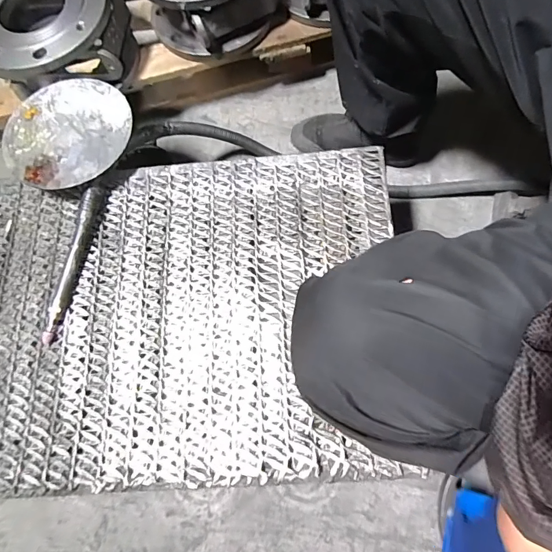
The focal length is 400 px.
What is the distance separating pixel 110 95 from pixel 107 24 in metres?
0.162

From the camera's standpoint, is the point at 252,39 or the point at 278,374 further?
the point at 252,39

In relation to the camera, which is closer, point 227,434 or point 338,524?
point 227,434

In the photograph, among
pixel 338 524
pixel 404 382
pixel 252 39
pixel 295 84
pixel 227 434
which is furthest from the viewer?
pixel 295 84

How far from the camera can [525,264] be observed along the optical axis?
10.42 inches

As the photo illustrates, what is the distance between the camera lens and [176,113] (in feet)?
2.667

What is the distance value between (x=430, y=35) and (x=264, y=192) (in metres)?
0.261

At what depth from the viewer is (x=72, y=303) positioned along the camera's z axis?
51.6 cm

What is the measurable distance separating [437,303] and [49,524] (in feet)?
2.223

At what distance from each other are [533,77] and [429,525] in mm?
584

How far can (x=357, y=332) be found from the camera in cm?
25.4

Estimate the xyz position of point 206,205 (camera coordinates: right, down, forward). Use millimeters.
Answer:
(-90, -94, 529)

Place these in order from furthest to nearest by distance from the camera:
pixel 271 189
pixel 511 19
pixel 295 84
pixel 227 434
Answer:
pixel 295 84 → pixel 271 189 → pixel 227 434 → pixel 511 19

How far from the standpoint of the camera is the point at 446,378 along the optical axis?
25.1 centimetres

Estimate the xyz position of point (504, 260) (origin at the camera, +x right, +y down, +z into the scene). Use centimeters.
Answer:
(16.2, -1.1, 27.0)

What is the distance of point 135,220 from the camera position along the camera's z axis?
0.537 meters

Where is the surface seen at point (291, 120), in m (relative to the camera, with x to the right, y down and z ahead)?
(0.033, -0.311, 0.776)

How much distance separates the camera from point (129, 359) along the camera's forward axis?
49.2cm

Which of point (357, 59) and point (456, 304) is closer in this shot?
point (456, 304)

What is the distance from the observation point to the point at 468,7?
32.2 cm

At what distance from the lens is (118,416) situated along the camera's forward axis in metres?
0.478

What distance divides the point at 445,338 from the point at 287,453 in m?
0.258

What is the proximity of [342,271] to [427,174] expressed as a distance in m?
0.517
